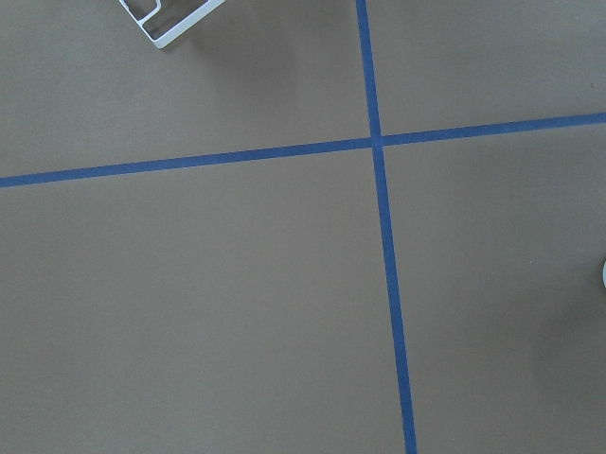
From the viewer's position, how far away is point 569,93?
1.340 ft

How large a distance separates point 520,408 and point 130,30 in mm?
516

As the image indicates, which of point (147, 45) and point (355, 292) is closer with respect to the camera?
point (355, 292)

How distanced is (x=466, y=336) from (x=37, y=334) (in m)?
0.404

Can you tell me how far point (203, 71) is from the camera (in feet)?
1.426

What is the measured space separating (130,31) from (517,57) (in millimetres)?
380

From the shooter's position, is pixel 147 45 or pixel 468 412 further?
pixel 147 45

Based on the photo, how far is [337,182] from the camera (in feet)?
1.365

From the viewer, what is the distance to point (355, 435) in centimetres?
39.6

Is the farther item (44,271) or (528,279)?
(44,271)

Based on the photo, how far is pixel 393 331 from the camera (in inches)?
15.79

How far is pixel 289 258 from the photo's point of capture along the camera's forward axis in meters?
0.413

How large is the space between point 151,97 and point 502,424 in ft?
1.470

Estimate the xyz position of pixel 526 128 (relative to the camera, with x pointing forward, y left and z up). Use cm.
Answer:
(40.8, -20.7, 9.4)

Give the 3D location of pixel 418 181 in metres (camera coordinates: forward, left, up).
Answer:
(0.411, -0.108, 0.045)

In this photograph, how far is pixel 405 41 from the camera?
42.3 cm

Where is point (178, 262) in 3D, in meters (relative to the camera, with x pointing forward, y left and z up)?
(0.420, 0.119, -0.031)

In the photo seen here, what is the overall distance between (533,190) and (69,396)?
1.556 feet

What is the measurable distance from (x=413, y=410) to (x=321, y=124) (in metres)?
0.277

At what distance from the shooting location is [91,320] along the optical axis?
421mm

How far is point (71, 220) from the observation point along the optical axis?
0.431 metres
